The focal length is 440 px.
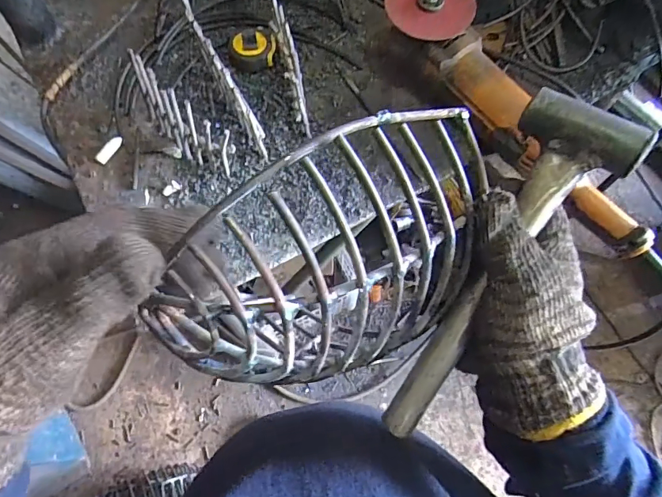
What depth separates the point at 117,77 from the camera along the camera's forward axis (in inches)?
21.98

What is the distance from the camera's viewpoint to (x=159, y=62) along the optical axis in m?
0.564

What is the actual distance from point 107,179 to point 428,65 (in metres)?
0.387

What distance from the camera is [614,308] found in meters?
1.320

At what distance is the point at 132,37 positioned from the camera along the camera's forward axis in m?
0.580

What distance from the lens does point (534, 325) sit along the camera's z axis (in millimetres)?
252

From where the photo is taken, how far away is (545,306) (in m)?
0.249

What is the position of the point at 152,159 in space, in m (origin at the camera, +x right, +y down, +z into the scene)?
(-0.207, -0.103, 0.514)

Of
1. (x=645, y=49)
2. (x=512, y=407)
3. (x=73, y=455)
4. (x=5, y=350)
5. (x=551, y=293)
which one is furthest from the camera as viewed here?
(x=73, y=455)

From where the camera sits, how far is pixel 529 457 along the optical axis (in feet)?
0.923

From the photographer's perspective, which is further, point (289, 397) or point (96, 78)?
point (289, 397)

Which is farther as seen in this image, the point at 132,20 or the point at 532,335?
the point at 132,20

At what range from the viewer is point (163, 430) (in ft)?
4.062

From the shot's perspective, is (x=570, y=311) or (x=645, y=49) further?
(x=645, y=49)

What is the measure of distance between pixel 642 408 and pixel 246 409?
44.36 inches

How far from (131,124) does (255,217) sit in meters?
0.197

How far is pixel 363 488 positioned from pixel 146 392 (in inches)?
46.34

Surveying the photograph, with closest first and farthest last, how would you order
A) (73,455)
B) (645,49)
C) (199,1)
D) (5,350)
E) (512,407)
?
(5,350) → (512,407) → (645,49) → (199,1) → (73,455)

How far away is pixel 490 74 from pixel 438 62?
5.9 centimetres

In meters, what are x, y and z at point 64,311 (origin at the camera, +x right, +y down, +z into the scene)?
(-0.111, 0.026, 0.184)

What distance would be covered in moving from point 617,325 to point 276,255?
1272 millimetres

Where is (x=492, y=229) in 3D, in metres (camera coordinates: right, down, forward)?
(0.094, -0.011, 0.257)

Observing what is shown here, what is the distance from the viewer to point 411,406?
30.3 cm
